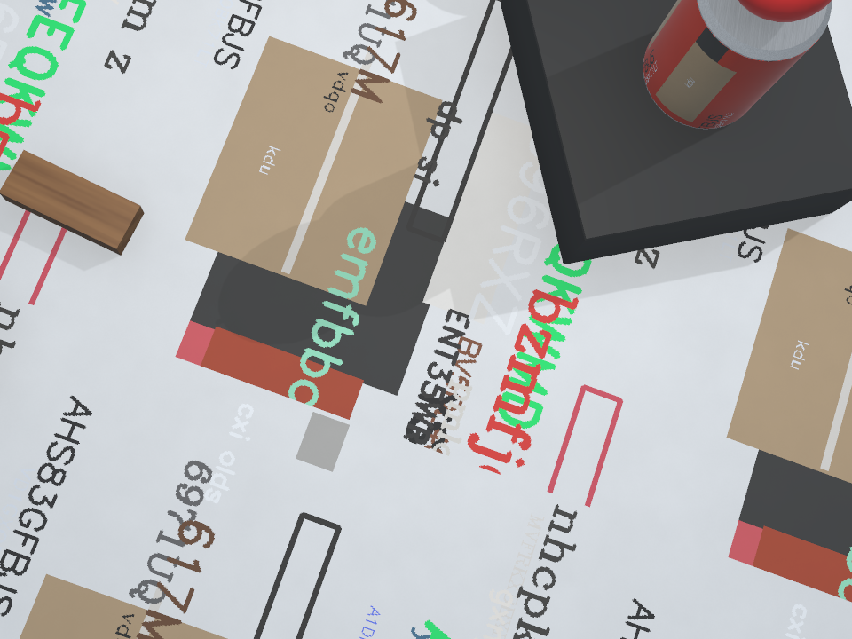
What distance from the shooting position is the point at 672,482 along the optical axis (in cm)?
73.0

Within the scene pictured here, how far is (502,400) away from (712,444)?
0.450 feet

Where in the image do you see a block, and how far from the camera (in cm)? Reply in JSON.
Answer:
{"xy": [72, 202], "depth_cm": 71.1}

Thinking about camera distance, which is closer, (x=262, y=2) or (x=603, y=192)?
(x=603, y=192)

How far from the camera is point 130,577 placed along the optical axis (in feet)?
2.258

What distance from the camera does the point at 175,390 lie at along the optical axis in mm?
712

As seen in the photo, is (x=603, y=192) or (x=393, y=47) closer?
(x=603, y=192)

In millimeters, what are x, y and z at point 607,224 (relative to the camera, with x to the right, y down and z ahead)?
(109, -57, 693)

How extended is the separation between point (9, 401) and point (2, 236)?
10.4 cm

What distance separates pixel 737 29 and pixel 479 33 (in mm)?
218

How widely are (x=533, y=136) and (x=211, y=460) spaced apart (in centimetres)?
29.4

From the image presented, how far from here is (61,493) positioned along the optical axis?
0.694 m

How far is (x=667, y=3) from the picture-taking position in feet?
2.377

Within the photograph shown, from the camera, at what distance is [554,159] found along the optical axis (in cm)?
72.3

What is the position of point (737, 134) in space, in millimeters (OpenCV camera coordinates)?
(192, -114, 712)

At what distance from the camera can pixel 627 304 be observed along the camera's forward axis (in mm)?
750

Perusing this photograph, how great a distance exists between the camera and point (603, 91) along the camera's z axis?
0.709 m
